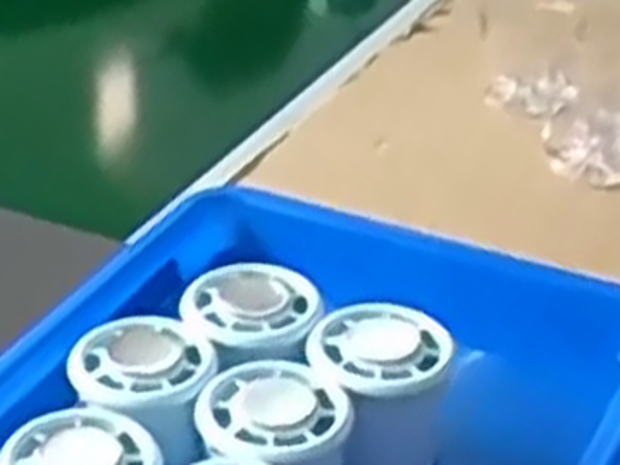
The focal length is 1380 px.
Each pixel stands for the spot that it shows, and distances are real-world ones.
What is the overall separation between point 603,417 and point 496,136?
266 mm

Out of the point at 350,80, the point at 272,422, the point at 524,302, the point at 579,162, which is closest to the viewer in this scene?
the point at 272,422

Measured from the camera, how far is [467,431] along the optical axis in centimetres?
60.0

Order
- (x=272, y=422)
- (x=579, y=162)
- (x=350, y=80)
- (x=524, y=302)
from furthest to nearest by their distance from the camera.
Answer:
(x=350, y=80)
(x=579, y=162)
(x=524, y=302)
(x=272, y=422)

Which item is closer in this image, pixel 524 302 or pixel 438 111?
pixel 524 302

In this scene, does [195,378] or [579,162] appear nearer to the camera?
[195,378]

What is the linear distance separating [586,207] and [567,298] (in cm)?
14.8

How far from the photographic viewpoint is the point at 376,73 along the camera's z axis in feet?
2.988

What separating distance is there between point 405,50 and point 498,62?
74mm

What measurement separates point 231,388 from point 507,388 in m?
0.186

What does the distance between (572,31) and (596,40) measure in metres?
0.016

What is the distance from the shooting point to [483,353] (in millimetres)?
687

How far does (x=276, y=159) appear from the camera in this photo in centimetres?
85.5

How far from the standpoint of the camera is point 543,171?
2.661ft

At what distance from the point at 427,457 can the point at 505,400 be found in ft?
0.286

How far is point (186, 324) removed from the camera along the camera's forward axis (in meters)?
0.561

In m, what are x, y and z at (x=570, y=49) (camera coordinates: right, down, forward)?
(0.154, -0.108, 0.852)

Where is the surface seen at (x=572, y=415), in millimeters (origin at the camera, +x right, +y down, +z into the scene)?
(120, 84, 638)

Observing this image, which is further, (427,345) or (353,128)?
(353,128)

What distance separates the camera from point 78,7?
6.813 feet

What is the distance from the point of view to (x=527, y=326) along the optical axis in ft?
2.243

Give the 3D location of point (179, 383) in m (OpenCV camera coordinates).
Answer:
(-0.050, 0.058, 0.526)

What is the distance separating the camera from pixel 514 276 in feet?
2.245
